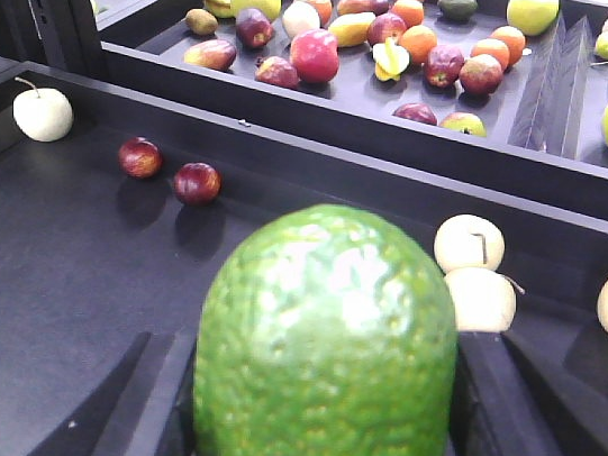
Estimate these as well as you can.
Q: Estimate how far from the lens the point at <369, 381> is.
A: about 10.3cm
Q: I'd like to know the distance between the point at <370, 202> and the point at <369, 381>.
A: about 70.3cm
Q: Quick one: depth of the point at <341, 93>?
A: about 104.5cm
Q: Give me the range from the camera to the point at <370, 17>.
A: about 117.7cm
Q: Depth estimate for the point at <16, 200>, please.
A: about 79.3cm
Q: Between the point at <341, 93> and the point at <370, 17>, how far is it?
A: about 24.5cm
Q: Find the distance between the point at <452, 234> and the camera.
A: about 66.6cm
